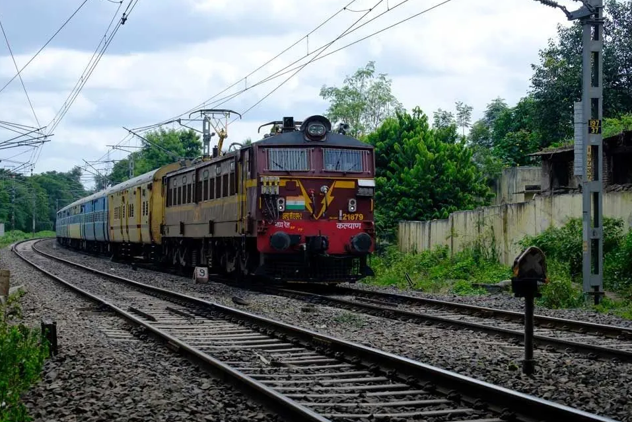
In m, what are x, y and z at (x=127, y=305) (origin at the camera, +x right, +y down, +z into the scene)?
(-3.42, 1.71, 14.49)

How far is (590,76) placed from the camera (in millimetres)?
14911

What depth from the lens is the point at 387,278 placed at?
21.6m

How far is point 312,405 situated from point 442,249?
1943 centimetres

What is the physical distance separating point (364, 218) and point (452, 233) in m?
8.10

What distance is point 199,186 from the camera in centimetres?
2189

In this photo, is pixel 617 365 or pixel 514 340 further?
pixel 514 340

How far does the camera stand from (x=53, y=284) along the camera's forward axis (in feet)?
66.3

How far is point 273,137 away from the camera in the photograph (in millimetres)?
17379

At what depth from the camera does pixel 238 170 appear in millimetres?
18176

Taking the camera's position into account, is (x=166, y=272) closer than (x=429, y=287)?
No

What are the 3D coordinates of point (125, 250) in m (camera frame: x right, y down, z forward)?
(-8.17, 1.68, 34.16)

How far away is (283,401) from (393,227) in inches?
985

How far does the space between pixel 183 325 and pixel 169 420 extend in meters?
5.74

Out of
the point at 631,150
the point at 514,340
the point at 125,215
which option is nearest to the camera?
the point at 514,340

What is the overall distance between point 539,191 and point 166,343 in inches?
1090

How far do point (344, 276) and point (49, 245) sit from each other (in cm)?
4907

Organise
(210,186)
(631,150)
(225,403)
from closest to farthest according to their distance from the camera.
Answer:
(225,403) < (210,186) < (631,150)

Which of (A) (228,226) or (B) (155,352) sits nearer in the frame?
(B) (155,352)

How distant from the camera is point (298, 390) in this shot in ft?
22.2

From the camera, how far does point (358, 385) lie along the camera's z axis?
279 inches

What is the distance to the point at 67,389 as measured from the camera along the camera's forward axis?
22.4 feet

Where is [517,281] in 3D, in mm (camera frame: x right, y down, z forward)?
(1906, 665, 7570)
